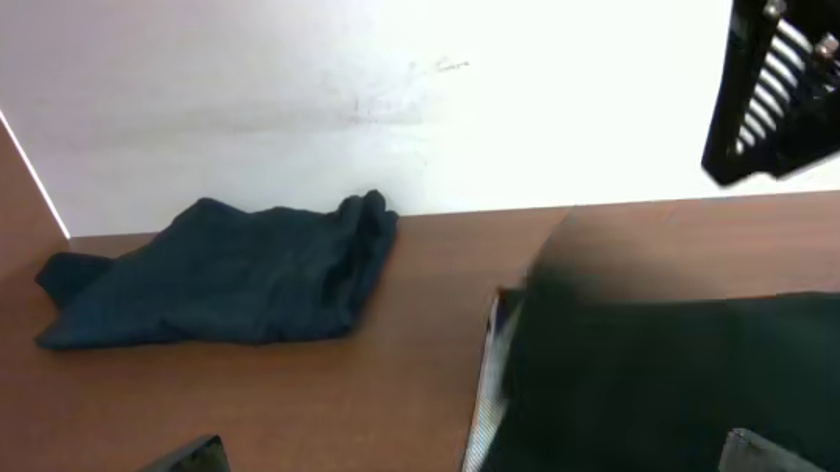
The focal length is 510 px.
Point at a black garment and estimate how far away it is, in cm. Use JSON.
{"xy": [261, 278], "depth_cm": 47.1}
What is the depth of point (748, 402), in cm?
32.8
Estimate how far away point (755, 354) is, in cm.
36.5
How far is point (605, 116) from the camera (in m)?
0.569
